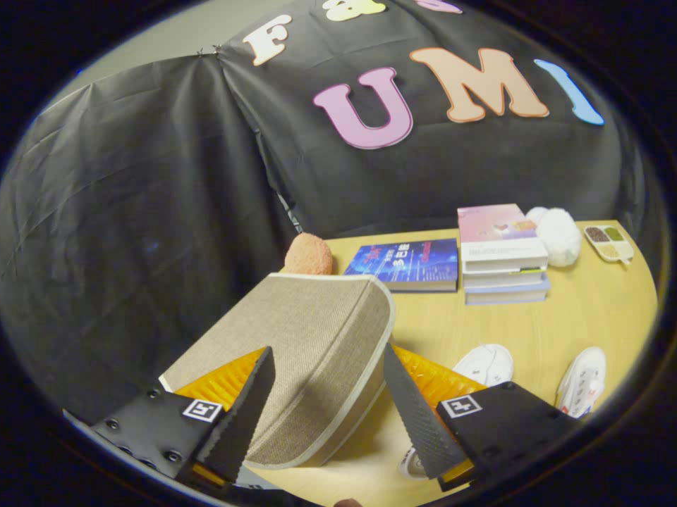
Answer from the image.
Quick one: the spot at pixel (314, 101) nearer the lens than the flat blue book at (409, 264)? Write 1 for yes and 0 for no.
0

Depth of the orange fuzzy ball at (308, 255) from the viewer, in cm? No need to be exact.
59 centimeters

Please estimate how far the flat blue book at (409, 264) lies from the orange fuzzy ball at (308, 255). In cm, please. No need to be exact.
26 centimeters

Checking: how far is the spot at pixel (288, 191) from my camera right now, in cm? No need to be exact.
92 centimeters

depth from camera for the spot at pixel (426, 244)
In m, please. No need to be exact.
0.54 meters

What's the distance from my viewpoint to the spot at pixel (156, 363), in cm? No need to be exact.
50 centimeters

